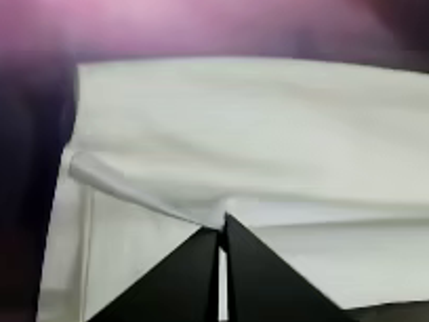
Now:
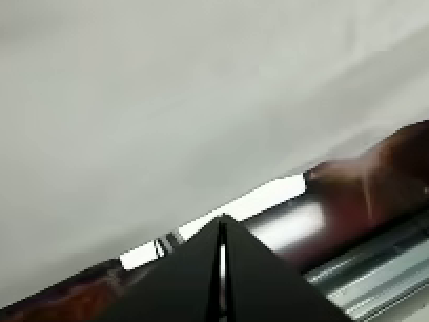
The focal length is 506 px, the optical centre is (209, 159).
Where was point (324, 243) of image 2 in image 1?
out of view
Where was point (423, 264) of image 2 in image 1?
out of view
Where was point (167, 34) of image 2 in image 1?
out of view
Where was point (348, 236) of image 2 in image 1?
out of view
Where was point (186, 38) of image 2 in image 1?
out of view
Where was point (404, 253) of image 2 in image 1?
out of view
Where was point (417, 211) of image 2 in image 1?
out of view
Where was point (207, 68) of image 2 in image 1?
out of view
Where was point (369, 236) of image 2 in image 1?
out of view
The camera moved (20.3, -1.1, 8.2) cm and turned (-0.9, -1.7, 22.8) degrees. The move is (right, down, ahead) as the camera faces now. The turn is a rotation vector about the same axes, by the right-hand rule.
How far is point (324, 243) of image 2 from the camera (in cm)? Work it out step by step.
Match in image 1: out of view, so can't triangulate
Depth by eye ≈ 30.7 cm
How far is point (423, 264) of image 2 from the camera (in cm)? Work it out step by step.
Match in image 1: out of view, so can't triangulate
Depth by eye ≈ 33.8 cm
